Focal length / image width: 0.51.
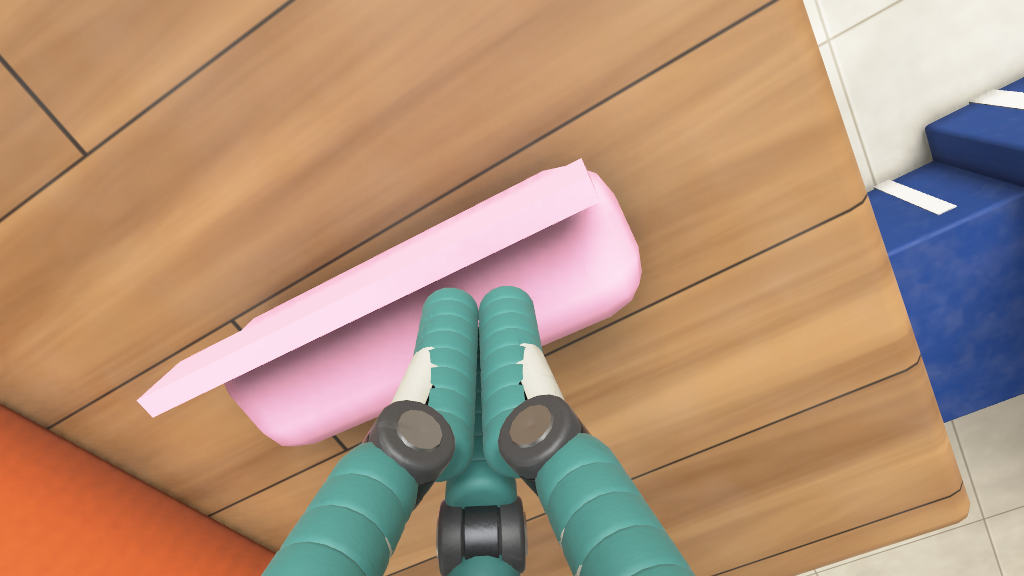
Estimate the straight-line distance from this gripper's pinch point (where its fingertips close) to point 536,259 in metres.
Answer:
0.06

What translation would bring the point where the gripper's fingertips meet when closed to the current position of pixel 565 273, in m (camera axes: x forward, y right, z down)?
(0.058, 0.026, -0.019)

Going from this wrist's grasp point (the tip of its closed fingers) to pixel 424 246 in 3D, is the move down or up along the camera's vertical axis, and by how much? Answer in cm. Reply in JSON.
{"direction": "up", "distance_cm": 2.7}

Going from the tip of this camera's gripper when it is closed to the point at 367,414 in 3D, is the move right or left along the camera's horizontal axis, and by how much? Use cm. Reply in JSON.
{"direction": "left", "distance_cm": 5.1}

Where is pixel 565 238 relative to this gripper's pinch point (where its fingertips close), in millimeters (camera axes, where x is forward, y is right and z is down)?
(53, 26, -30)

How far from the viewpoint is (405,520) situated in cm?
8.0

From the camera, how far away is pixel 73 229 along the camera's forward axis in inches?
9.50

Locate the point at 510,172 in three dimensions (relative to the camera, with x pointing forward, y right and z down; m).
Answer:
(0.223, -0.001, -0.048)

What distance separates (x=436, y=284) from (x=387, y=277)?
0.03 metres

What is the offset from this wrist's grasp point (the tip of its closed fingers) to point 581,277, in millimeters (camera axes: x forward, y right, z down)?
(58, 32, -17)

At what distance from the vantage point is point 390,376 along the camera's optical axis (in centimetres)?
20.7

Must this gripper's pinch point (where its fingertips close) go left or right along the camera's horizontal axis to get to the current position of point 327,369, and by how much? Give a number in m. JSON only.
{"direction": "left", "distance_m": 0.063}

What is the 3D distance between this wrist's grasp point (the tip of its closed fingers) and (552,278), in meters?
0.07

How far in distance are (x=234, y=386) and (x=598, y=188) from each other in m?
0.16

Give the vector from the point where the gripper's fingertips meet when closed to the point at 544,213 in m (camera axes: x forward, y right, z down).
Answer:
(0.023, 0.017, -0.035)

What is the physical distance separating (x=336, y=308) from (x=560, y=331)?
3.18 inches

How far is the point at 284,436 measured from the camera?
0.22 m

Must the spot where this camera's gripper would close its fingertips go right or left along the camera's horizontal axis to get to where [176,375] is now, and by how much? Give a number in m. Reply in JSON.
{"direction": "left", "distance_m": 0.110}

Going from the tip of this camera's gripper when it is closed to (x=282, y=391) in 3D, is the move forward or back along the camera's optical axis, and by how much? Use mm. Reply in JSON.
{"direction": "forward", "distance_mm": 83}

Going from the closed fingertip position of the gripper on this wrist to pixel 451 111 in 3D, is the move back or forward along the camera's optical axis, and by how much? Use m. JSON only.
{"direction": "forward", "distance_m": 0.085}
